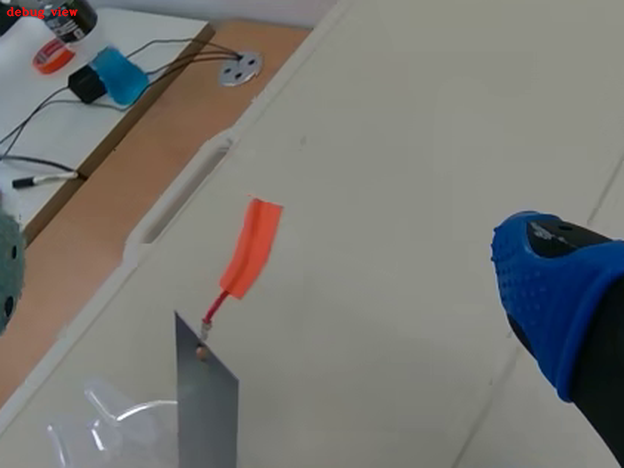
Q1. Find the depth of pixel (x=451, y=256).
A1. 31.7 centimeters

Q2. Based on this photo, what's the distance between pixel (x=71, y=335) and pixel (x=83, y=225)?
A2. 47.3 centimeters

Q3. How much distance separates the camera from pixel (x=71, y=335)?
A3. 39.5 centimeters

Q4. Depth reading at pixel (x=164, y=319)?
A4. 37.3 centimeters

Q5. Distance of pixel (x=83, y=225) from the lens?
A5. 83.1 centimeters

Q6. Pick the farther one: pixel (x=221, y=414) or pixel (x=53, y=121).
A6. pixel (x=53, y=121)

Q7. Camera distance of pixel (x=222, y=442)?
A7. 20.6 centimeters

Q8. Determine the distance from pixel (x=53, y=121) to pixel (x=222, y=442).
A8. 93.9 centimeters

